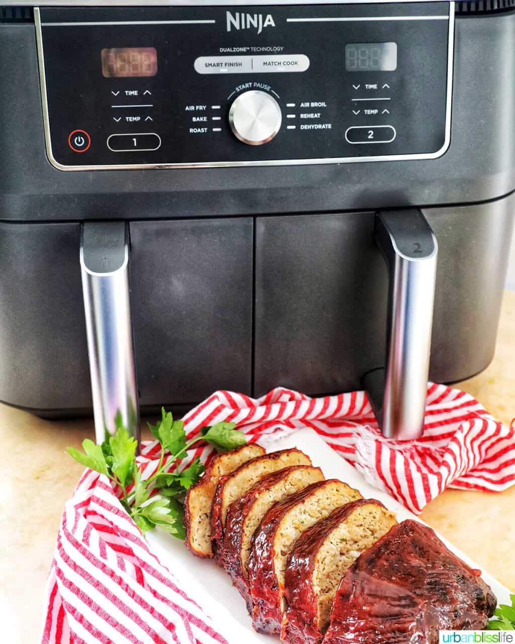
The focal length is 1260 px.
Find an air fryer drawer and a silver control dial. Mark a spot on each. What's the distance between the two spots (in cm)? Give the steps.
Air fryer drawer: pixel (192, 308), depth ≈ 91.5 cm
Silver control dial: pixel (255, 117), depth ≈ 84.7 cm
Offset across the image ≈ 13.6 cm
Depth offset = 91.5 − 84.7 = 6.8 cm
Straight-line distance = √(offset across the image² + depth offset²) = √(13.6² + 6.8²) = 15.2 cm
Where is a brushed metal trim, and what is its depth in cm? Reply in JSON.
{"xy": [250, 164], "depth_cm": 86.3}
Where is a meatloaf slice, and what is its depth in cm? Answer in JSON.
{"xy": [282, 544], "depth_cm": 81.1}
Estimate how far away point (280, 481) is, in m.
0.856
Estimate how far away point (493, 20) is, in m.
0.849
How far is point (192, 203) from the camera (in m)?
0.874
